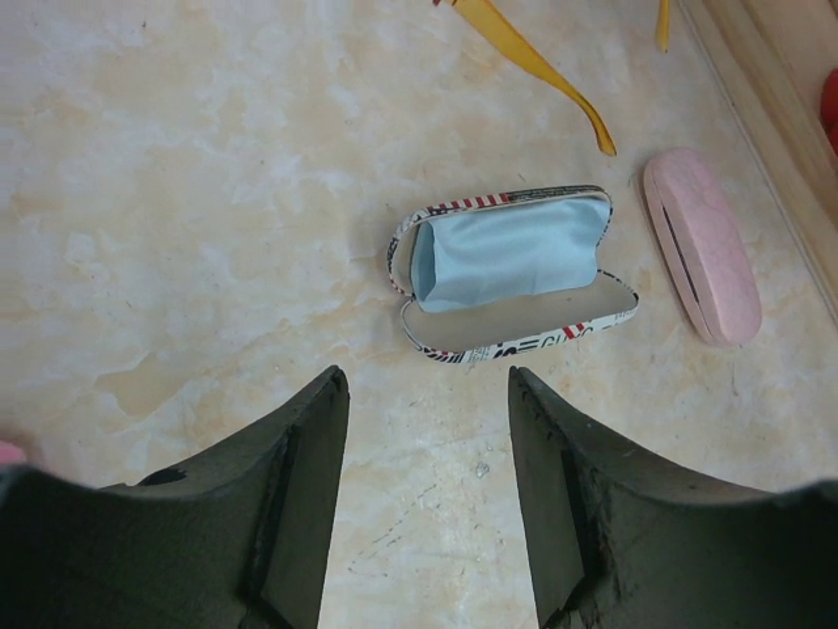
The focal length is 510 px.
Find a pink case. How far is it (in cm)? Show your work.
Position in the image: (690, 212)
Endpoints: (669, 151), (736, 344)
Size in the image = sqrt((736 - 669)**2 + (344 - 151)**2) = 204 px
Physical size ~ 15.4 cm
Depth = focal length * physical size / size in the image = 510 * 15.4 / 204 = 38.5 cm
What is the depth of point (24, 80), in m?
0.270
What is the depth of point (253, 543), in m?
0.071
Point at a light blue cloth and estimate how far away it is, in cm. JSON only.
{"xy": [475, 258], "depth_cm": 30.5}
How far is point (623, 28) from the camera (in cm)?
43.7
